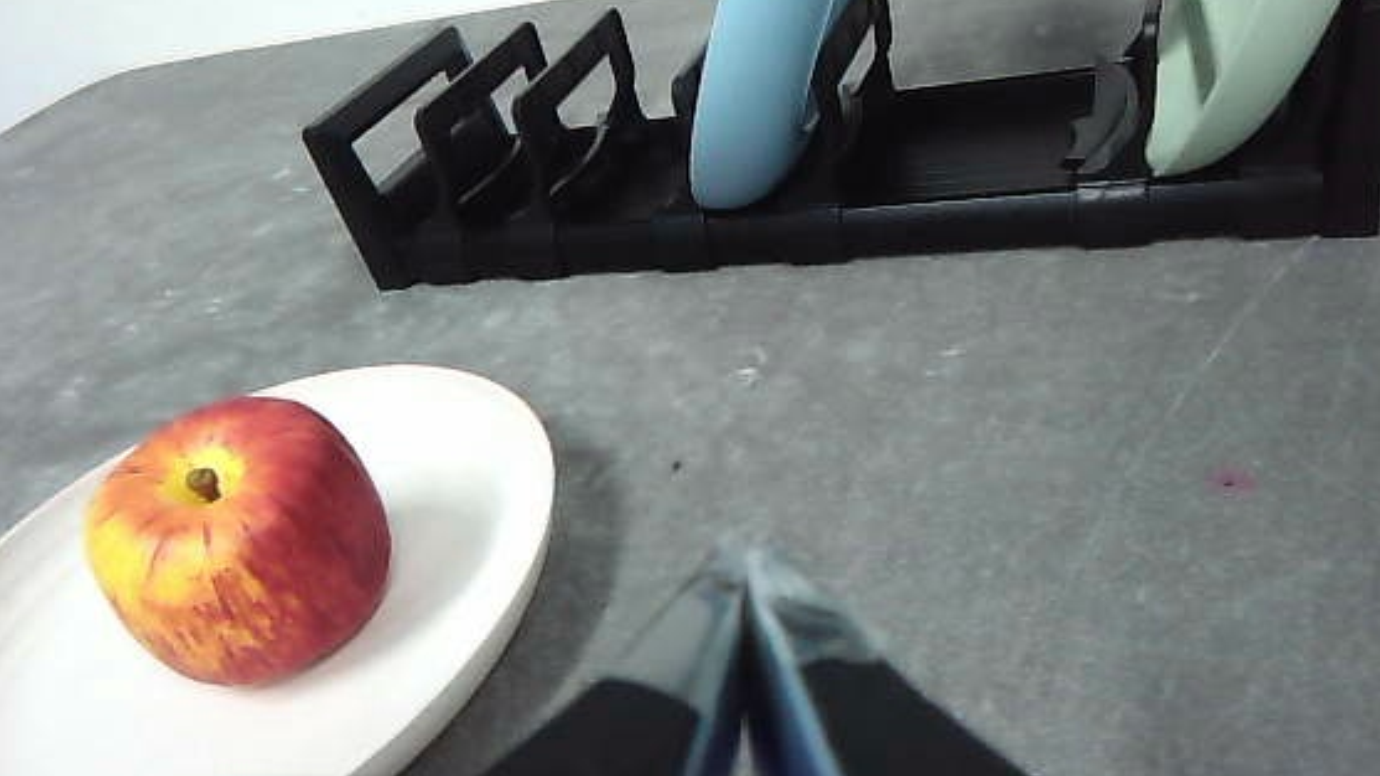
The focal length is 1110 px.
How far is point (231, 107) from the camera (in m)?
0.810
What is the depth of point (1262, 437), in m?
0.296
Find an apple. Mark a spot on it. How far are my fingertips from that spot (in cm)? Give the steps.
Where the fingertips would meet: at (747, 574), depth: about 13.4 cm
Apple: at (236, 534), depth: about 27.8 cm
Ahead = object depth - fingertip depth = 27.8 - 13.4 = 14.4 cm
Right of the fingertips: about -12.7 cm
Down from the fingertips: about 1.8 cm
Straight-line distance = sqrt(ahead^2 + right^2 + down^2) = sqrt(14.4^2 + (-12.7)^2 + 1.8^2) = 19.3 cm
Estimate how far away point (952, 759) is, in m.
0.084
